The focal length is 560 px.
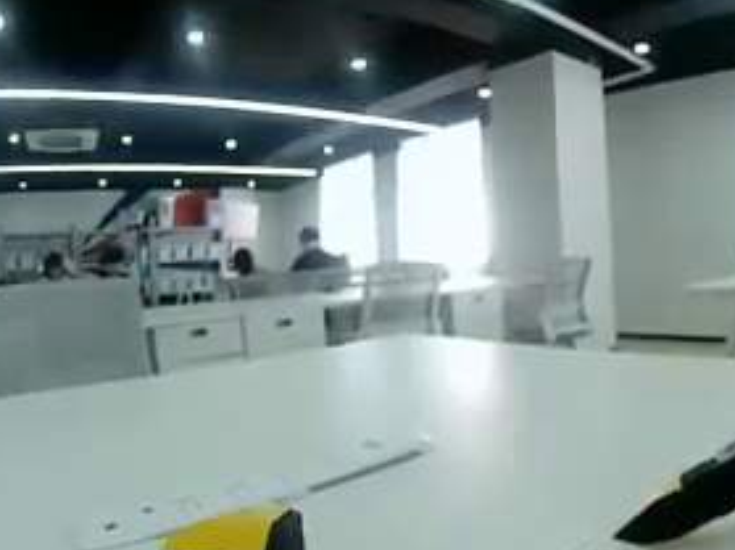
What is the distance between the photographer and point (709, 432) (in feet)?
1.28

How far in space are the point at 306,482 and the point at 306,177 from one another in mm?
6343

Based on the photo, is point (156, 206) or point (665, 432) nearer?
point (665, 432)

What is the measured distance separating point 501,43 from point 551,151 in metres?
1.02

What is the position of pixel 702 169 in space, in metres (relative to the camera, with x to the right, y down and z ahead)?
(2.828, -0.963, 4.137)

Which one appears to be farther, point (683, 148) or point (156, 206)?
point (156, 206)

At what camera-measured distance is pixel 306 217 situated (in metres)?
6.55

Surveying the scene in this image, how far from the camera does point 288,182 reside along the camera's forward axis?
6598mm

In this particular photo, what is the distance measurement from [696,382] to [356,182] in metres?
5.94

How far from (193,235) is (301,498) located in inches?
224.15

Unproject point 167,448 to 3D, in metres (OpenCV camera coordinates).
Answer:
(-0.208, 0.160, 0.508)

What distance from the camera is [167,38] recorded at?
4040 millimetres

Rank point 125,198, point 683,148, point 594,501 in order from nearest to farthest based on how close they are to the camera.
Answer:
point 594,501
point 683,148
point 125,198

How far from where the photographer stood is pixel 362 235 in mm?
6305

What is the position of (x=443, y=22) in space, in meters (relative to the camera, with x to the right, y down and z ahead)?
(0.456, -1.890, 3.893)

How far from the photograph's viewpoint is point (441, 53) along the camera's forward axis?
470.7 cm

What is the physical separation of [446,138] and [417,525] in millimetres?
5905

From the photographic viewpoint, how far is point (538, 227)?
13.579 feet

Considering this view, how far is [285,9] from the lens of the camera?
3.83m

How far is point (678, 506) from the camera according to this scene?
0.757ft

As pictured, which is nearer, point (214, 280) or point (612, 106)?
point (612, 106)

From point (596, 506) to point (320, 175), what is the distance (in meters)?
6.44

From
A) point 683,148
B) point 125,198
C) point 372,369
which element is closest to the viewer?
point 372,369
